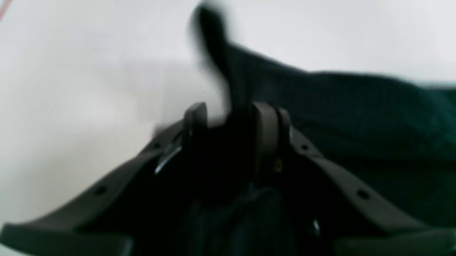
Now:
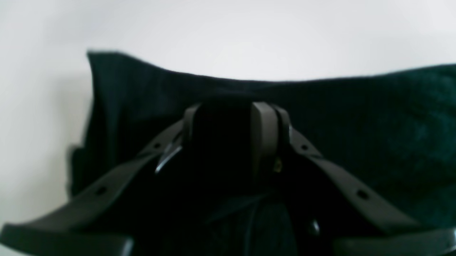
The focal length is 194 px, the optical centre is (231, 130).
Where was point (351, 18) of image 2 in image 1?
[410, 55]
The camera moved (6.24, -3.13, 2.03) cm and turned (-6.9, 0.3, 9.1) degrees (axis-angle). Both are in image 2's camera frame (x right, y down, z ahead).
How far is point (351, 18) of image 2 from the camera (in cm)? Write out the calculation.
In image 1: (410, 55)
Lens distortion: small
Without the rotation = (410, 55) rotated by (6.9, -0.3, -9.1) degrees = (403, -3)
Disparity in x = 403 - 351 = 52 px
Pixels from centre = 403 - 231 = 172 px
Depth = (focal length * move right - pixels from centre * move ahead) / disparity = (194 * 6.24 - 172 * 2.03) / 52 = (1210.56 - 349.16) / 52 = 861.4 / 52 = 16.6 cm
